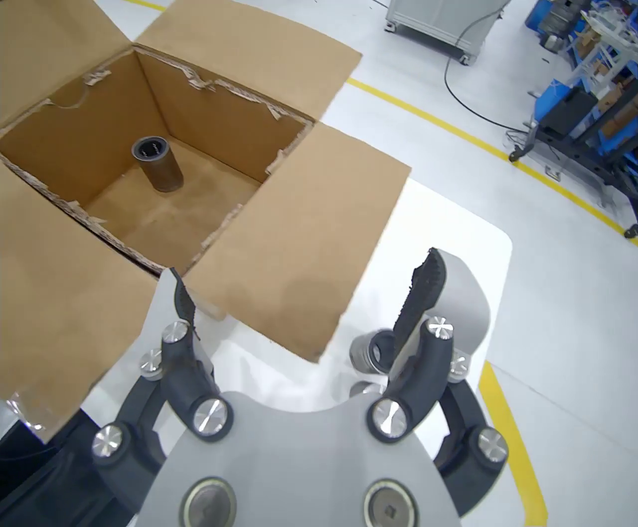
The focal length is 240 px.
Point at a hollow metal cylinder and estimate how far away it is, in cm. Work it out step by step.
Pixel: (151, 150)
Edges: (143, 171), (174, 156)
Span in pixels = sqrt((174 - 143)^2 + (171 - 156)^2) = 34 px
True span ≈ 4.8 cm
Distance from the camera = focal length * true span / span in pixels = 240 * 4.8 / 34 = 33.9 cm
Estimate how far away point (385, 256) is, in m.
0.39
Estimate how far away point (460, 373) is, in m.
0.07
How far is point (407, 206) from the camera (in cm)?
43.8
